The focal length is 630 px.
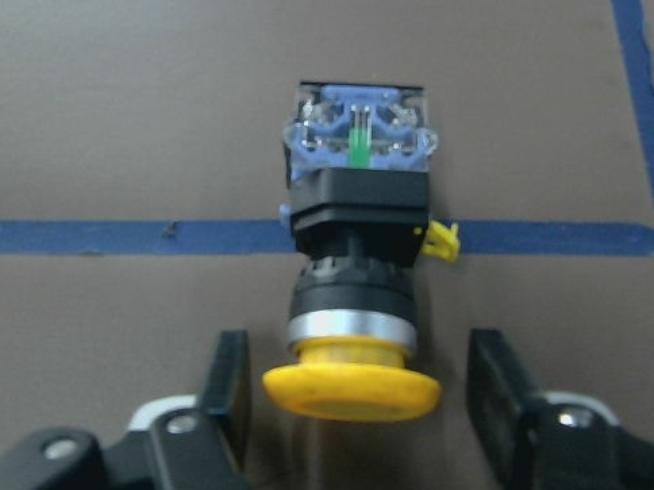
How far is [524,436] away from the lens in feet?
0.379

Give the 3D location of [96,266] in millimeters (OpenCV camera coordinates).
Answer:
(-61, 6, 168)

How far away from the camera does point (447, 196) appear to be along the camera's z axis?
0.581 ft

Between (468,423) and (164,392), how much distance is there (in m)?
0.075

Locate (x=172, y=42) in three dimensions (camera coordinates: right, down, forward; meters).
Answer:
(-0.048, -0.063, 0.193)

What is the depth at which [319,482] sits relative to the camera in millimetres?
152

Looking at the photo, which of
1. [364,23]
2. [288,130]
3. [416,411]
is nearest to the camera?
[416,411]

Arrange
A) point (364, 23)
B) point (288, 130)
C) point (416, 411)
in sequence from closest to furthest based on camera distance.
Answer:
1. point (416, 411)
2. point (288, 130)
3. point (364, 23)

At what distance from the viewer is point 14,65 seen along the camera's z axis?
0.189 meters

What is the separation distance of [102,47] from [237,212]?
0.071 meters

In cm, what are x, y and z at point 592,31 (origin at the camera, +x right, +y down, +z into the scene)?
(8.3, -6.7, 19.7)

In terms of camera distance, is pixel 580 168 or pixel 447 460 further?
pixel 580 168

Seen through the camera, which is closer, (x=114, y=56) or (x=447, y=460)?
(x=447, y=460)

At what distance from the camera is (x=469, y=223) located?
0.174 meters

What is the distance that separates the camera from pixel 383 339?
0.133 metres

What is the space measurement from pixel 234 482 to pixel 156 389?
7.6 cm

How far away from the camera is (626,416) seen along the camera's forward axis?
0.516ft

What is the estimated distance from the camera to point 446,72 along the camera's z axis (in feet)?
0.626

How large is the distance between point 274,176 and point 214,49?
0.048 meters

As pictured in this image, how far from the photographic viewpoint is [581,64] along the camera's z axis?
0.631ft

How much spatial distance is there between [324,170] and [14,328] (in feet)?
0.295

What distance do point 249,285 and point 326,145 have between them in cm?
4.3
